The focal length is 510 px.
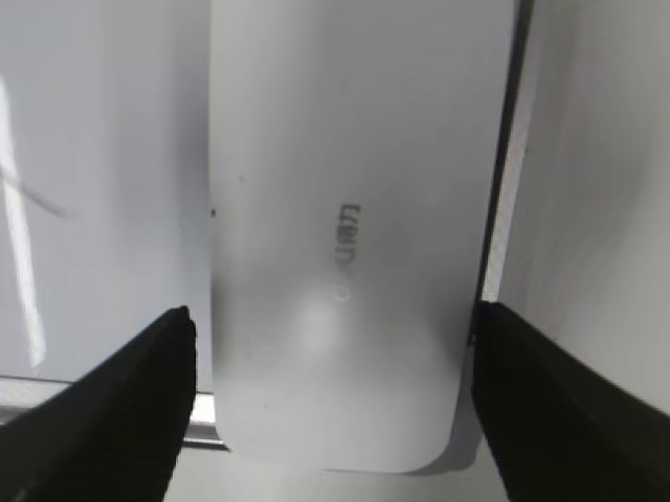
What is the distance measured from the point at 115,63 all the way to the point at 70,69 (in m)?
0.01

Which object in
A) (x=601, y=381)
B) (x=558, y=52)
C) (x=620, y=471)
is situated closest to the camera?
(x=620, y=471)

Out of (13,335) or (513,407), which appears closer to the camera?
(513,407)

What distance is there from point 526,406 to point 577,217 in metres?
0.08

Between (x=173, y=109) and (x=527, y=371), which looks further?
(x=173, y=109)

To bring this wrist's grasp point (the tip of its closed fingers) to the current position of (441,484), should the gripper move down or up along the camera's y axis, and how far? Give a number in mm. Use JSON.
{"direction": "down", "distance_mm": 66}

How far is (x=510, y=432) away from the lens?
3.92 inches

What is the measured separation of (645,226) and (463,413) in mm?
83

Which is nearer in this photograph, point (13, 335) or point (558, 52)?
point (558, 52)

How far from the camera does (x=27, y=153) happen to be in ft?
0.51

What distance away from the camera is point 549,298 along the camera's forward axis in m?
0.17

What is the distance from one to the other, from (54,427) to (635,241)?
6.24 inches

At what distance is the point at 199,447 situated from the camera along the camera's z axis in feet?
0.59

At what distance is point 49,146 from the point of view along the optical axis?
0.507 feet

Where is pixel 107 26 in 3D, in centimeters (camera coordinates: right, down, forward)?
(-6.4, -5.7, 14.4)

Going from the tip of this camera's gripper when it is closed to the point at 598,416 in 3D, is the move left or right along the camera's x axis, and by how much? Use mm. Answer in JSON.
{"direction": "right", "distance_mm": 39}

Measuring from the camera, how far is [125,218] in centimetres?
16.0

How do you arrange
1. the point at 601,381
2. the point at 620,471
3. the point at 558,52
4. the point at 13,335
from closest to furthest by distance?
the point at 620,471 → the point at 601,381 → the point at 558,52 → the point at 13,335

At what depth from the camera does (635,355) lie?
170 millimetres

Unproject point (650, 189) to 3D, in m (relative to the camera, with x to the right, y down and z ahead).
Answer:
(0.093, -0.013, 0.154)

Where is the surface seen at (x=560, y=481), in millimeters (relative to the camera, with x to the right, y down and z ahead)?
(34, 38, 80)

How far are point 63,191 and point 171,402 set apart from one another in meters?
0.09

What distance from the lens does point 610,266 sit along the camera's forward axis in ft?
0.53

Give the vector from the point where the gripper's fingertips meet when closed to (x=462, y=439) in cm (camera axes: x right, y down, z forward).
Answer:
(4.4, 4.6, 5.7)

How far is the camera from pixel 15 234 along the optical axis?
16.3 centimetres

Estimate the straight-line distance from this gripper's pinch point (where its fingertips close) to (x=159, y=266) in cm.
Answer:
7.1
